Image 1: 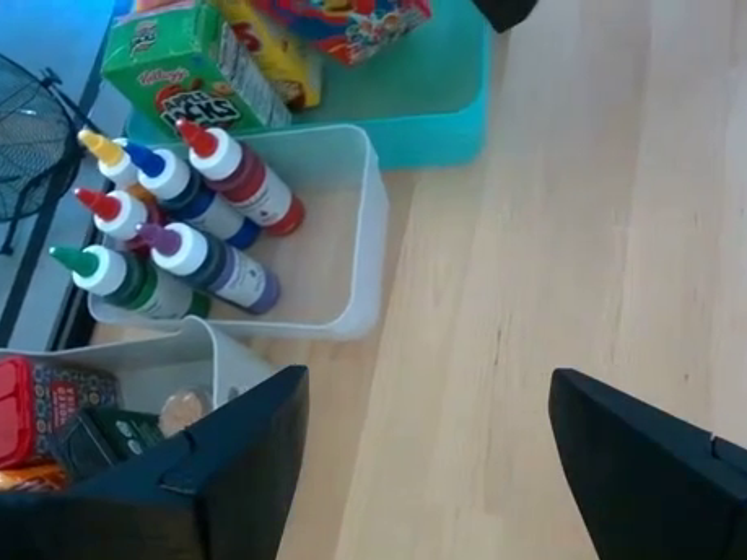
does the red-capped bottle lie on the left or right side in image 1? Left
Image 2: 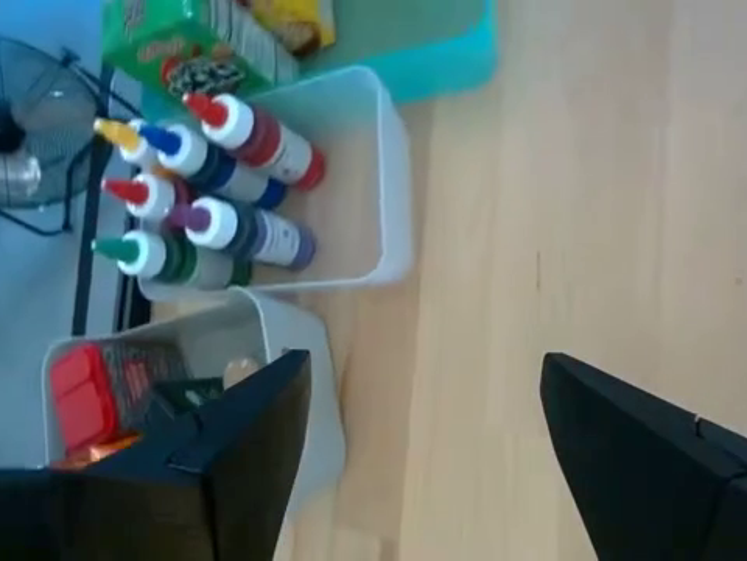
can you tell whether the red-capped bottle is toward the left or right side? Left
